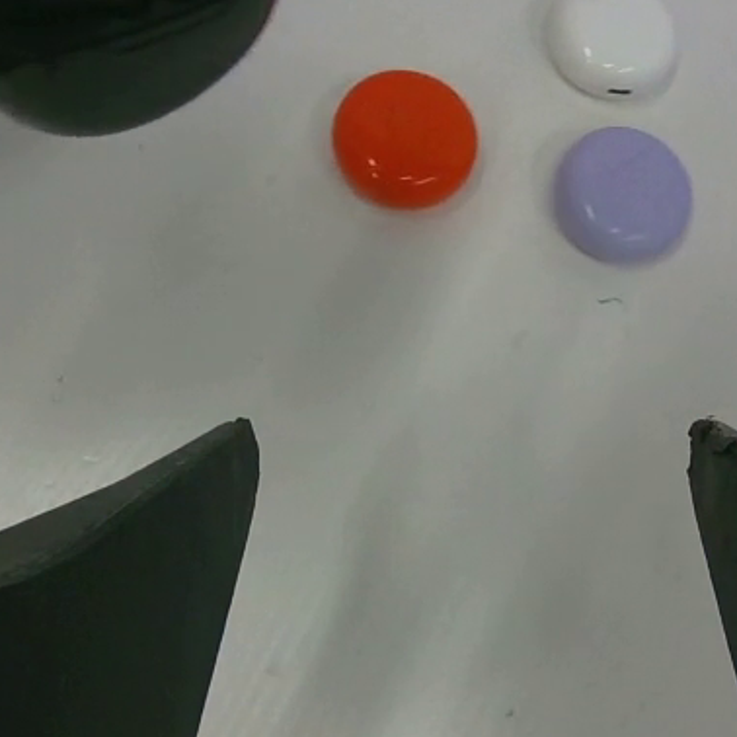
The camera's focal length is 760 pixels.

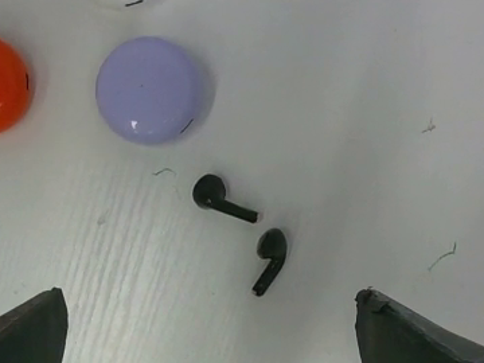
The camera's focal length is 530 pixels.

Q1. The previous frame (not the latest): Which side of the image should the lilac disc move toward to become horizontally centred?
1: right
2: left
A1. 2

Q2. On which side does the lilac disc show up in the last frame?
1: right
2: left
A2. 2

